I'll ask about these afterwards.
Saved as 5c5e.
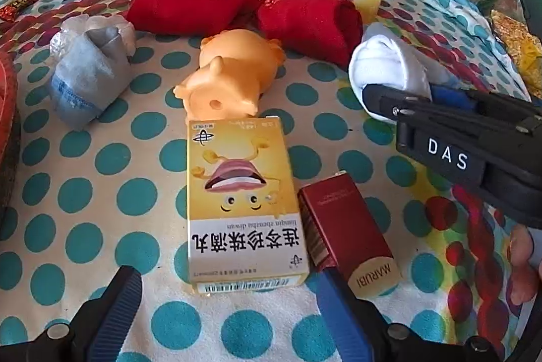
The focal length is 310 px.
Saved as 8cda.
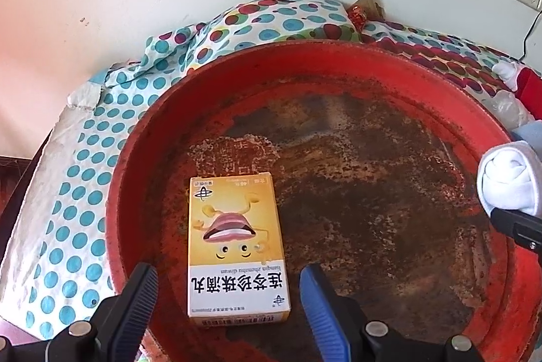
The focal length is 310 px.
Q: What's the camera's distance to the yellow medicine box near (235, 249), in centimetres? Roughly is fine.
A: About 16 centimeters
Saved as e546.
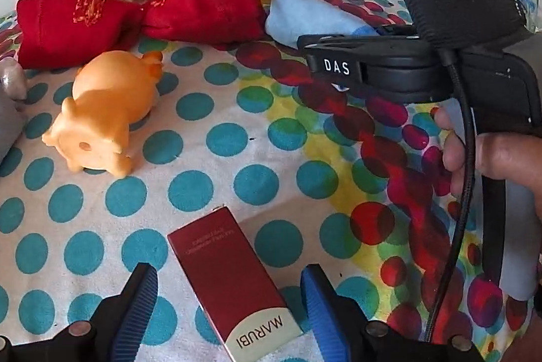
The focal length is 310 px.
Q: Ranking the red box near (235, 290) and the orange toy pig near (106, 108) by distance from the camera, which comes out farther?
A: The orange toy pig
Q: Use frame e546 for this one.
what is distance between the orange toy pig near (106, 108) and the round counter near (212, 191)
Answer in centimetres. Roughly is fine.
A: About 7 centimeters
